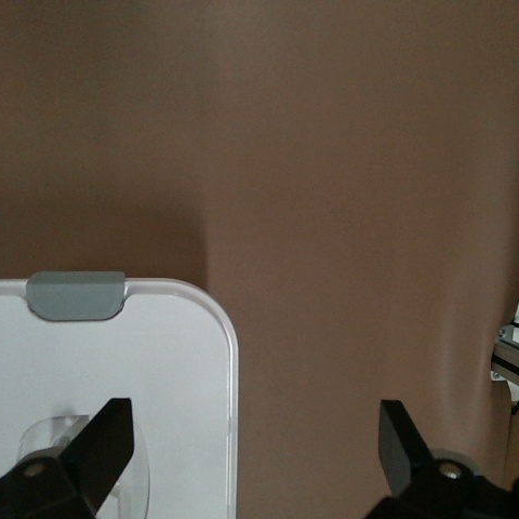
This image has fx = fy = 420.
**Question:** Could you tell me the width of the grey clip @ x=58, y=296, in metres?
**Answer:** 0.036m

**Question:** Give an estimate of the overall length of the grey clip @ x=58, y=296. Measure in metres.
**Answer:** 0.065m

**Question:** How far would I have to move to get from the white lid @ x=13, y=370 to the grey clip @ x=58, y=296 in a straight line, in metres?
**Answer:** 0.065m

